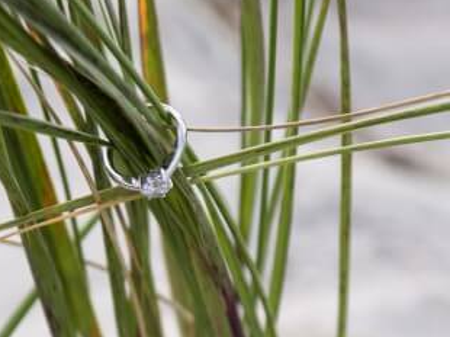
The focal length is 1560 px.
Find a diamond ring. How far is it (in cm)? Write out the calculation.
Location: (154, 176)
Edge pixels: (128, 189), (186, 132)
Apparent size = sqrt((186 - 128)^2 + (189 - 132)^2) = 81 px
True size ≈ 1.8 cm
Distance from the camera = focal length * true size / apparent size = 1560 * 1.8 / 81 = 34.7 cm
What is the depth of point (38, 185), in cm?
38.1
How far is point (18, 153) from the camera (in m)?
0.377
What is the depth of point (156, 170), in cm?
34.6
